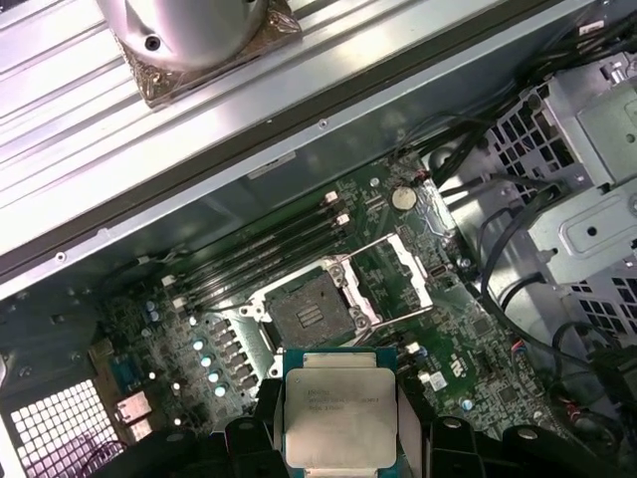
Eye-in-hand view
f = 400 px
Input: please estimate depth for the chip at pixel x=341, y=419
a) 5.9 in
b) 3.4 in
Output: a) 5.9 in
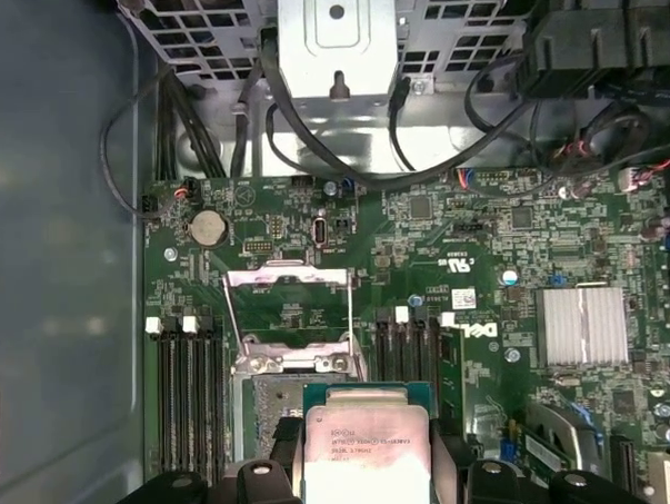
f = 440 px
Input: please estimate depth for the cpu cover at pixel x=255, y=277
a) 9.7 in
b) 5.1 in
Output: a) 9.7 in
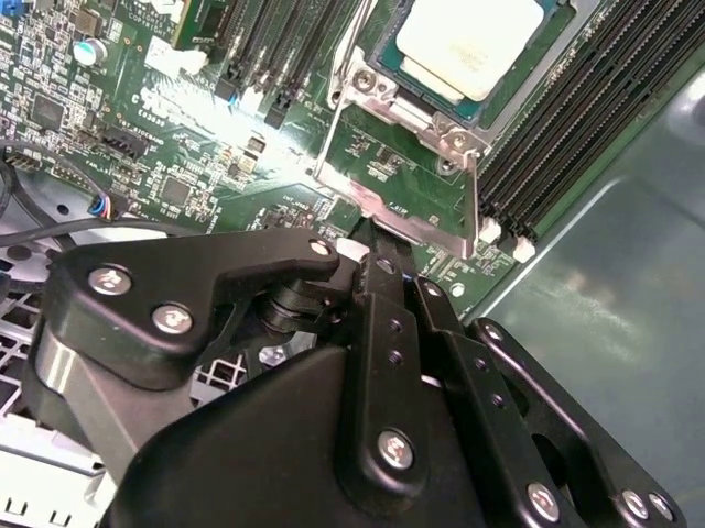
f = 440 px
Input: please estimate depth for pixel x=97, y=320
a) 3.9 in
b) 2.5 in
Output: b) 2.5 in
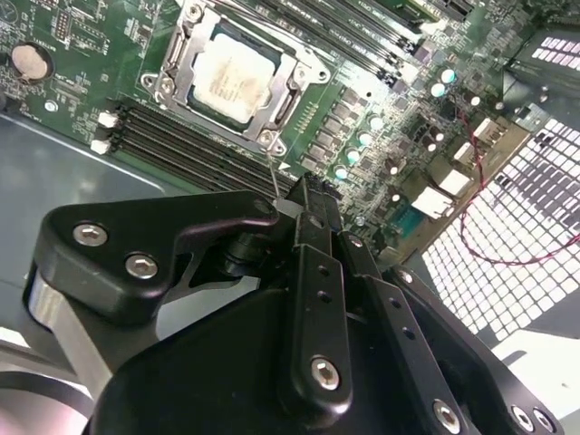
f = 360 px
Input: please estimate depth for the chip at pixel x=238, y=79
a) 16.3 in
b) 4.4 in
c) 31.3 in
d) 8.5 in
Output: d) 8.5 in
